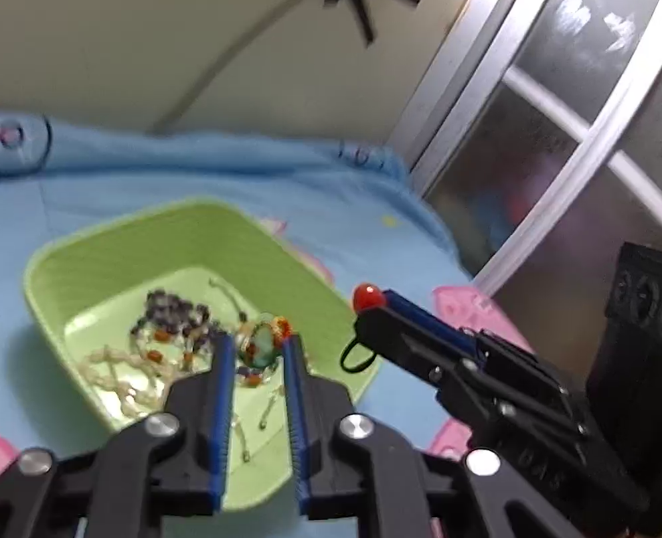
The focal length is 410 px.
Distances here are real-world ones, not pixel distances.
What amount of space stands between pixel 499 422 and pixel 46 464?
127 millimetres

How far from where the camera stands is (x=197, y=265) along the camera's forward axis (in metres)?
0.300

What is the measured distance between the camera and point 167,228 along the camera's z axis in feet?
0.863

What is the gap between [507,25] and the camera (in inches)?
19.92

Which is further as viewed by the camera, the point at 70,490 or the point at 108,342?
the point at 108,342

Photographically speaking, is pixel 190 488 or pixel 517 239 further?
pixel 517 239

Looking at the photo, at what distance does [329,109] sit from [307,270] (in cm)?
30.0

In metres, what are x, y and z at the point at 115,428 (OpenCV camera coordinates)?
(-0.084, 0.067, 0.142)

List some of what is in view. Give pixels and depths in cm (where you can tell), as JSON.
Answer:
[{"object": "green plastic basket", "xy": [63, 263], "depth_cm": 19.5}, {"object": "pale bead chain", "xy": [122, 374]}]

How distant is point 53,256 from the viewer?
0.186m

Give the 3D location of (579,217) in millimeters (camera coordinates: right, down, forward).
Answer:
(345, -64, 490)

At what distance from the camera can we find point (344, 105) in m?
0.518

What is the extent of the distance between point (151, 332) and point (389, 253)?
11.40 inches

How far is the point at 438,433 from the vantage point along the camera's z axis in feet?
0.996

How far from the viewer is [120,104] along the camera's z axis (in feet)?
1.040

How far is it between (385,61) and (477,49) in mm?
161

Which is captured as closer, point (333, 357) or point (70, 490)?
point (70, 490)

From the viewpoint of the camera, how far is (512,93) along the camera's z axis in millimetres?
548
